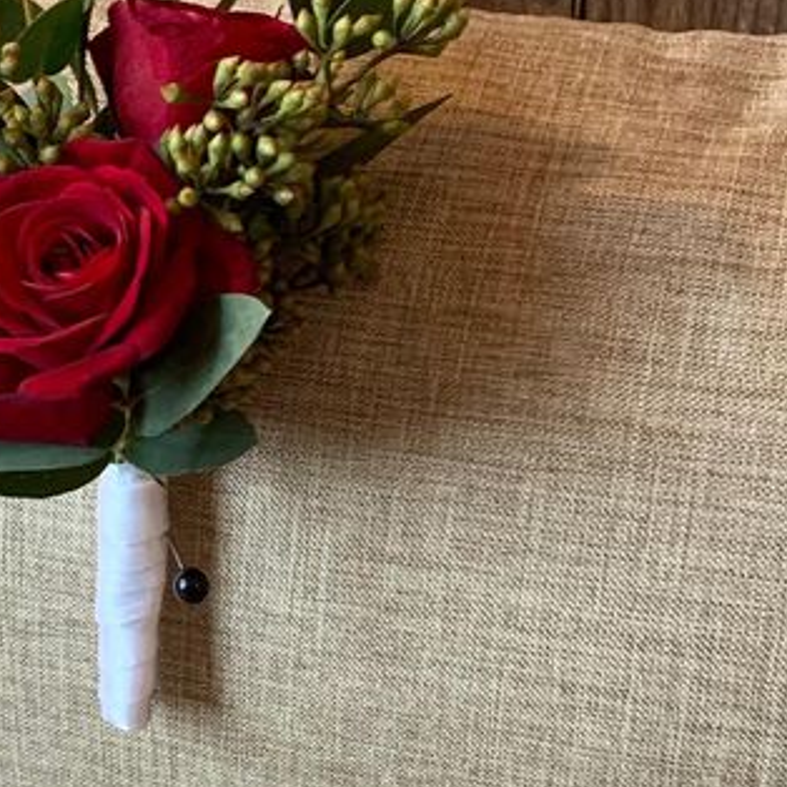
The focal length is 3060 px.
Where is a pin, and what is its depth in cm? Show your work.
Pixel: (189, 580)
Endpoints: (169, 537), (199, 602)
Size in the image = √((199 − 169)² + (602 − 537)²) = 72 px
Real size ≈ 1.1 cm
Depth = focal length × real size / size in the image = 3060 × 1.1 / 72 = 46.8 cm
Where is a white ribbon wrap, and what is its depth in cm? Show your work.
Pixel: (129, 590)
Endpoints: (126, 728), (131, 464)
Size in the image = √((131 − 126)² + (728 − 464)²) = 264 px
Real size ≈ 4.0 cm
Depth = focal length × real size / size in the image = 3060 × 4.0 / 264 = 46.4 cm
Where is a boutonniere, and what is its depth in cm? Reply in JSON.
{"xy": [139, 201], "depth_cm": 43.5}
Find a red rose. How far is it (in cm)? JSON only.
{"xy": [66, 286], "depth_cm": 43.1}
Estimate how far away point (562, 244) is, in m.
0.469
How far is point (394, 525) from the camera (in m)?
0.465
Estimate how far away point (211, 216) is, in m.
0.442
